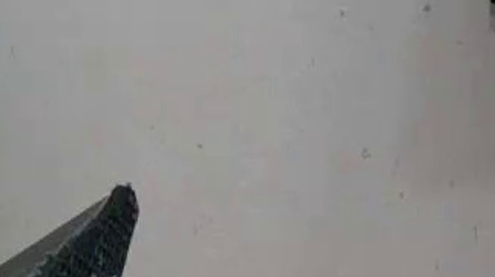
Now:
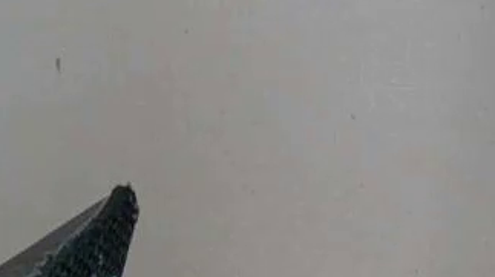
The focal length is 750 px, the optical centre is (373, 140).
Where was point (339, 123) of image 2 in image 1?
[184, 152]
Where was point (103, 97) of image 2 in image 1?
out of view
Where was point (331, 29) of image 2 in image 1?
[175, 50]
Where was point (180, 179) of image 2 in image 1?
[3, 214]
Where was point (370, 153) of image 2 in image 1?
[218, 185]
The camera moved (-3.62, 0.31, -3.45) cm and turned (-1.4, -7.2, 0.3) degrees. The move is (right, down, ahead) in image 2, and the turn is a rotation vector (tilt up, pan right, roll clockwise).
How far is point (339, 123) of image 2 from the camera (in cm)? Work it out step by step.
In image 1: (184, 152)
Lens distortion: small
Corrected for the turn = (184, 152) rotated by (1.4, 7.2, -0.3) degrees = (282, 134)
Shift in x = 282 - 339 = -57 px
Pixels from centre = 282 - 373 = -91 px
Depth = (focal length * move right - pixels from centre * move ahead) / shift = (750 * (-3.62) - (-91) * (-3.45)) / (-57) = (-2715 - 313.95) / (-57) = -3028.95 / (-57) = 53.1 cm
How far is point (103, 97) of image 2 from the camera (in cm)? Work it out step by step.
In image 1: out of view, so can't triangulate
Depth ≈ 53.4 cm
